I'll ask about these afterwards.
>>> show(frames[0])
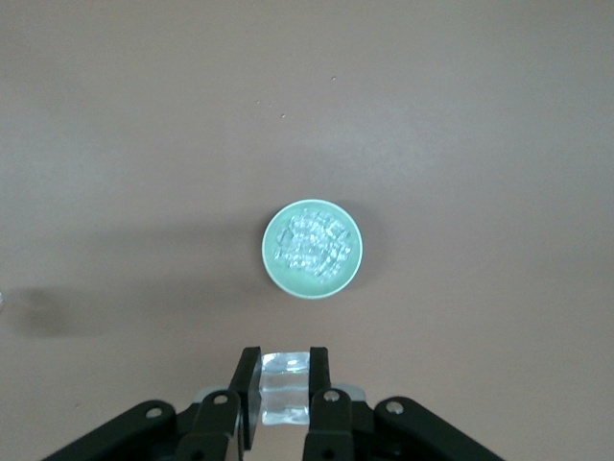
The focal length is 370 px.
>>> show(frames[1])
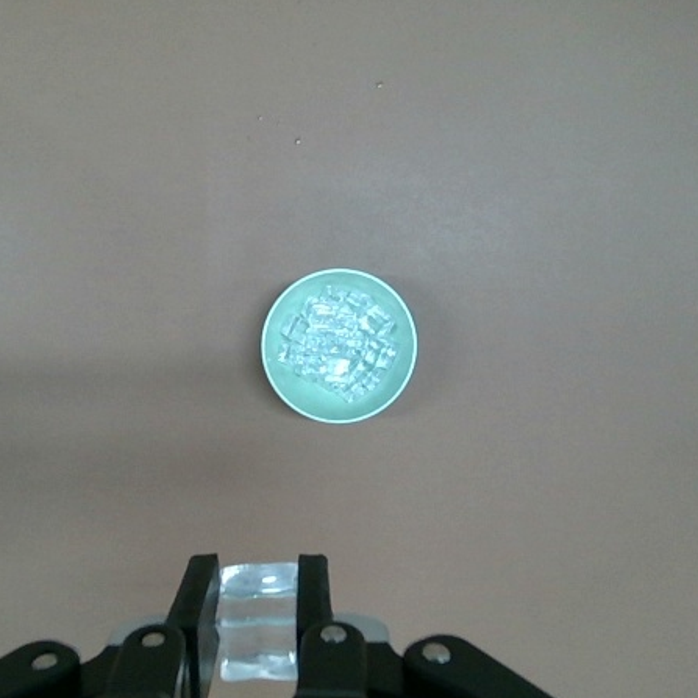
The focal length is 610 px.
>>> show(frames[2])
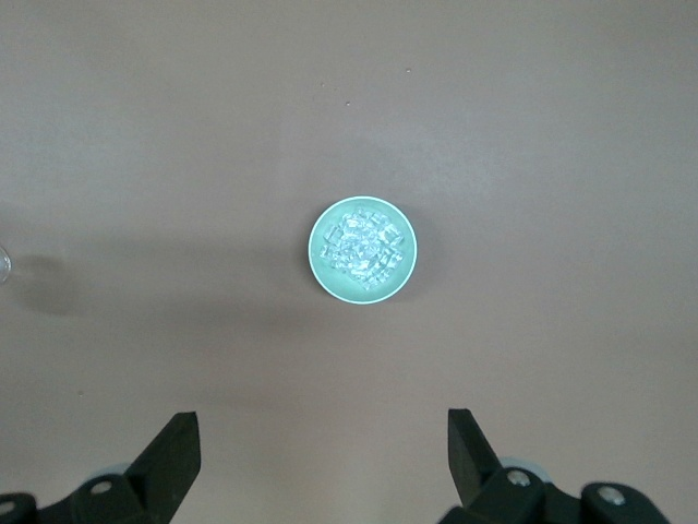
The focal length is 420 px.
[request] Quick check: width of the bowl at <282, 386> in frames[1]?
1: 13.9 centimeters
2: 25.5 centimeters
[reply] 1
